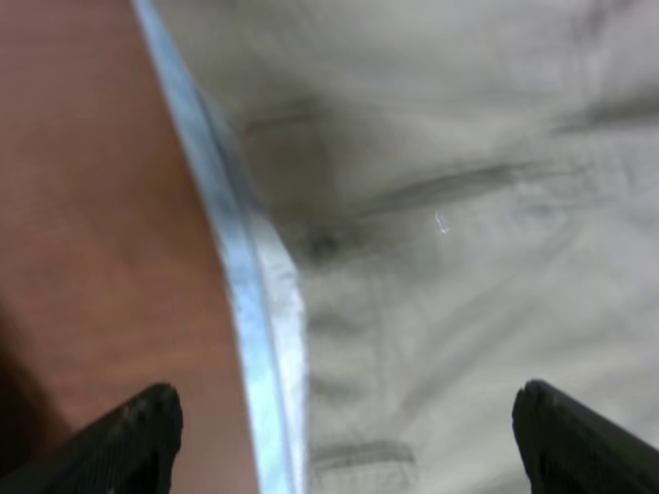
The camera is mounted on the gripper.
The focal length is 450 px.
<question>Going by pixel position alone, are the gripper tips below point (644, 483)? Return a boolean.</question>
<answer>false</answer>
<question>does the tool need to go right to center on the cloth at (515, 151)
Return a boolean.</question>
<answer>true</answer>
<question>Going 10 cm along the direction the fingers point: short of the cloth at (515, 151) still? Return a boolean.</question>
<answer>true</answer>
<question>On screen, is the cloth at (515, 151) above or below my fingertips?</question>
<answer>above</answer>
